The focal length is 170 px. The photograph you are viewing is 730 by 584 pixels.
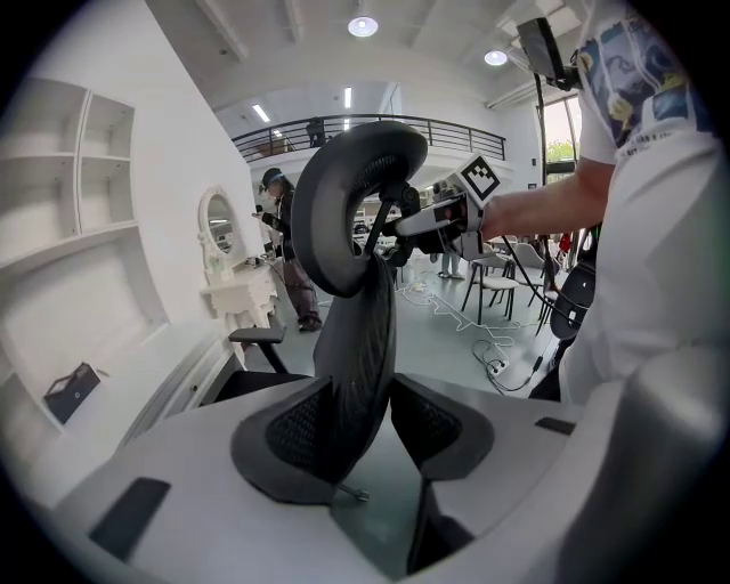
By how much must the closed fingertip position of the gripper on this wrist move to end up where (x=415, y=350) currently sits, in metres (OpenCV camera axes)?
(0.439, 0.460, 1.272)

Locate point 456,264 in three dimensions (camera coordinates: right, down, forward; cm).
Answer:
(166.2, -47.0, 281.3)

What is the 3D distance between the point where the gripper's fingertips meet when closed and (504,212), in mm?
291

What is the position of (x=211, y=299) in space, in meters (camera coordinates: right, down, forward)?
(-1.163, 0.069, 1.069)

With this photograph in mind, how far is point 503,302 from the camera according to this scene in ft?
6.123

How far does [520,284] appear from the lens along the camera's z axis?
1401mm

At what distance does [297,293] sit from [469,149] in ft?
18.467

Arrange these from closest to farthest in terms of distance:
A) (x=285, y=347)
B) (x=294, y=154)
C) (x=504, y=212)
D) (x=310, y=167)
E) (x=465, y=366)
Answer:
(x=310, y=167) < (x=504, y=212) < (x=465, y=366) < (x=285, y=347) < (x=294, y=154)

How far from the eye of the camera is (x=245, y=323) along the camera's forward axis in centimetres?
146.9

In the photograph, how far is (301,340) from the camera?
1632 millimetres

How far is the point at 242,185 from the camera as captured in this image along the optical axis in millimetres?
1607

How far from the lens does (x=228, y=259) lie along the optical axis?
127.1 centimetres

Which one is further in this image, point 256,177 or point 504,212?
point 256,177

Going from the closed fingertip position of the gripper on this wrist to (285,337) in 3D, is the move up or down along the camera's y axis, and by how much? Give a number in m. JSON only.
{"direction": "down", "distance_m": 0.438}

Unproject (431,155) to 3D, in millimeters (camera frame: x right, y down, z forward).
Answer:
(1652, -3256, 3357)

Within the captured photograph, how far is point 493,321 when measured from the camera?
1568mm

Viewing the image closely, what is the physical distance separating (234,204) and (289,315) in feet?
4.680

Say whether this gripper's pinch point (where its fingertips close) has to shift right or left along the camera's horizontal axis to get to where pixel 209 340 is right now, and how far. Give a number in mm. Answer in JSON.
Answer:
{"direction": "left", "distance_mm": 595}

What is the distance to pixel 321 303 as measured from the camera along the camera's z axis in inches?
92.50

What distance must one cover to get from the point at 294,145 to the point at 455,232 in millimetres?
5067

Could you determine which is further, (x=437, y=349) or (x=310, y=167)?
(x=437, y=349)

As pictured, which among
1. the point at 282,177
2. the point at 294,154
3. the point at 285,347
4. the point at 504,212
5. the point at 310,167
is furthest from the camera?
the point at 294,154

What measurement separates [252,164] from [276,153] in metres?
0.667

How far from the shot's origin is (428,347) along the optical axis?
54.92 inches

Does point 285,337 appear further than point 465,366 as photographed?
Yes

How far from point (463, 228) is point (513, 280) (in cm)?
192.7

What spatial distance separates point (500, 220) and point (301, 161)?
14.321 feet
